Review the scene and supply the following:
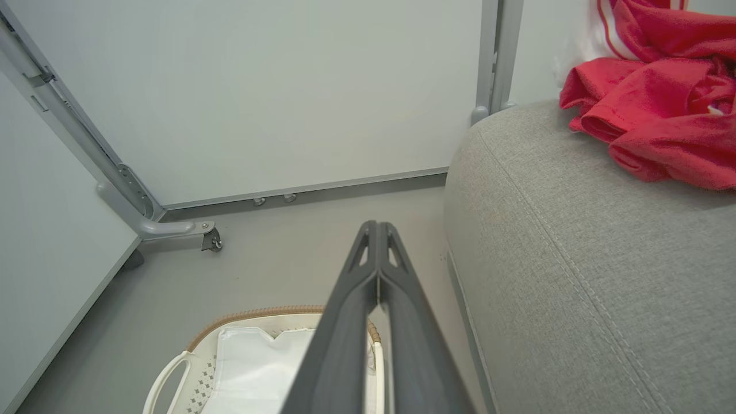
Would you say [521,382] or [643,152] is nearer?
[643,152]

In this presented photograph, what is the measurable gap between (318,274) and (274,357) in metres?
0.23

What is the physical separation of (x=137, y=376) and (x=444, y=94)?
0.89 metres

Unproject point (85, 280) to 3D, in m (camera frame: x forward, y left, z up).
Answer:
(0.605, 0.631, -0.168)

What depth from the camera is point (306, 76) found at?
2.069 feet

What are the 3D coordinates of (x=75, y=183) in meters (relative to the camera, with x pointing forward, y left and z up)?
(0.606, 0.657, 0.052)

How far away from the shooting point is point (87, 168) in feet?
2.09

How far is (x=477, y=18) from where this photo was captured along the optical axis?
0.56 metres

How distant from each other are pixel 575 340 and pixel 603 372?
25 millimetres

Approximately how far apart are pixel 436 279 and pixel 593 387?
41.9cm

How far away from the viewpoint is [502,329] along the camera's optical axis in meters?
0.28

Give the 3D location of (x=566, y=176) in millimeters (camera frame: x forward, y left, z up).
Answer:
(271, -193, 28)

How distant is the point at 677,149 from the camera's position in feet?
0.65

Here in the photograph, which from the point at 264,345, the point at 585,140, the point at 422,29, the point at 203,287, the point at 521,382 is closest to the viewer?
the point at 521,382

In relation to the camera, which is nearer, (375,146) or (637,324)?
(637,324)

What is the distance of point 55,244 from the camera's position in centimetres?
55.4

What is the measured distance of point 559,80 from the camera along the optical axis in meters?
0.36

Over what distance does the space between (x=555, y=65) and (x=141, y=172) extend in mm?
989

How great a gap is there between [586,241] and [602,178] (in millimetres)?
74

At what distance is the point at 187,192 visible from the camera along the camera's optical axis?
32.73 inches

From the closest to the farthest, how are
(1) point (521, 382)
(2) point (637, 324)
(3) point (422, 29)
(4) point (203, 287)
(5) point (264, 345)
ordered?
1. (2) point (637, 324)
2. (1) point (521, 382)
3. (5) point (264, 345)
4. (3) point (422, 29)
5. (4) point (203, 287)

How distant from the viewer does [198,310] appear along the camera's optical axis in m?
0.65

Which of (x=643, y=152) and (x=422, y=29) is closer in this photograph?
(x=643, y=152)
